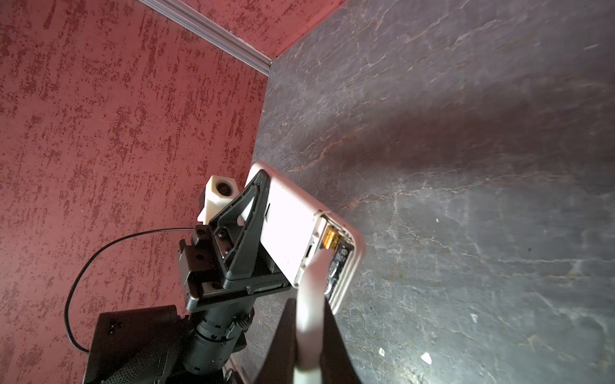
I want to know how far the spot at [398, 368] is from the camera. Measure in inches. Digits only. 8.6
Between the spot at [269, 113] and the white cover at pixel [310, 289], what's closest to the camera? white cover at pixel [310, 289]
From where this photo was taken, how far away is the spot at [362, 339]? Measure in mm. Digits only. 254
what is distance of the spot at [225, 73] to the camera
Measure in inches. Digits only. 24.6
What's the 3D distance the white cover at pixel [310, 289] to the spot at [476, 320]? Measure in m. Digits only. 0.192
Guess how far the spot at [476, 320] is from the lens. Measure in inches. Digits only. 7.1
